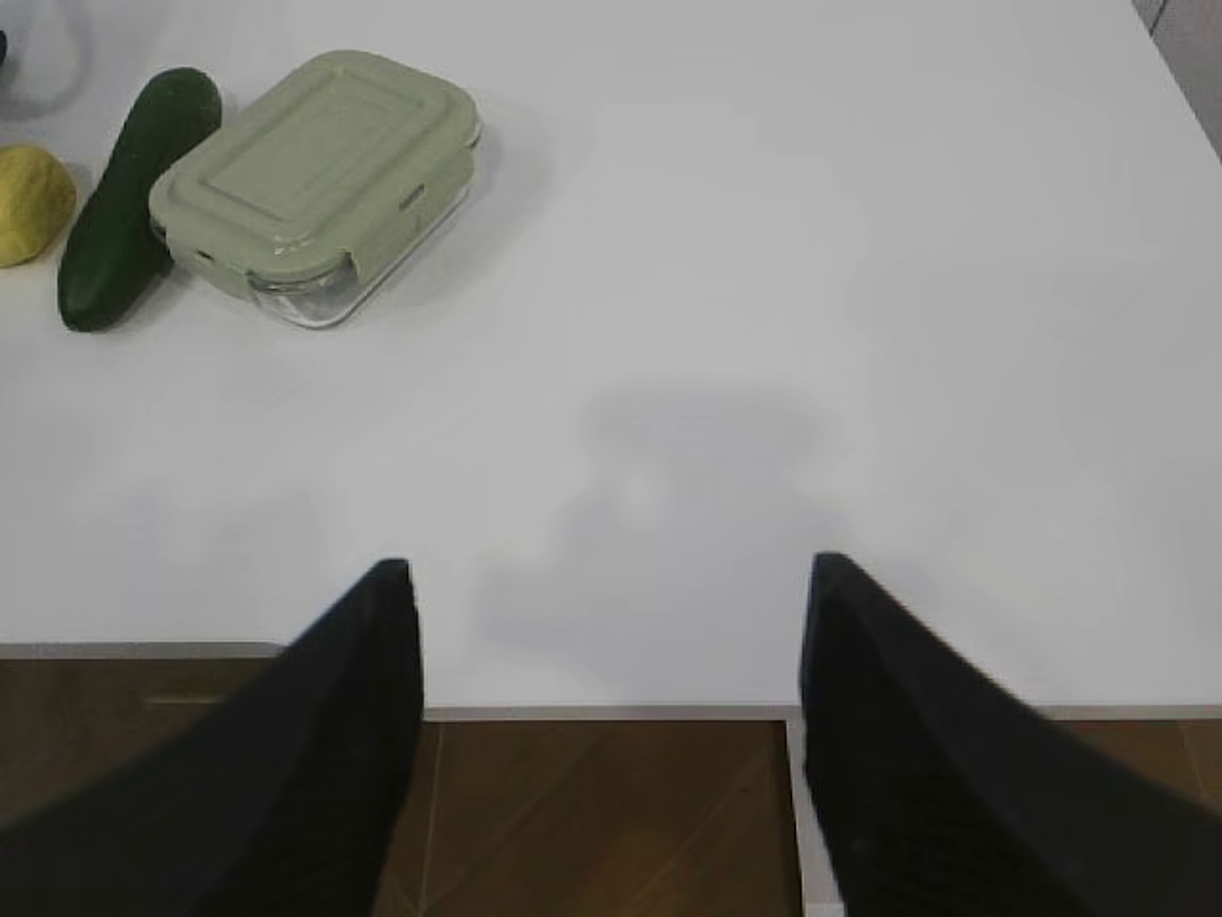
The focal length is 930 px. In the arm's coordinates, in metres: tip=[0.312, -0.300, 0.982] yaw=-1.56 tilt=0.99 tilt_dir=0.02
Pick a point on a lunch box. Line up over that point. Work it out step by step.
Lunch box: pixel (316, 176)
Spot straight below the gripper: (613, 862)
Error right in the image ≈ -0.124 m
Error up in the image ≈ 0.270 m
Image right, in the arm's axes = (cos(yaw), sin(yaw)) = (cos(-1.56), sin(-1.56)) = (0.011, -1.000)
Image up, in the arm's axes = (-sin(yaw), cos(yaw)) = (1.000, 0.011)
Move = error right * image right + error up * image up = -0.124 * (0.011, -1.000) + 0.270 * (1.000, 0.011) = (0.269, 0.127) m
Goal = tip + move = (0.312, -0.300) + (0.269, 0.127) = (0.581, -0.173) m
Length of the move = sqrt(0.269^2 + 0.127^2) = 0.297 m
Lined up before moving (within 0.02 m)? 0.297 >= 0.02, so no
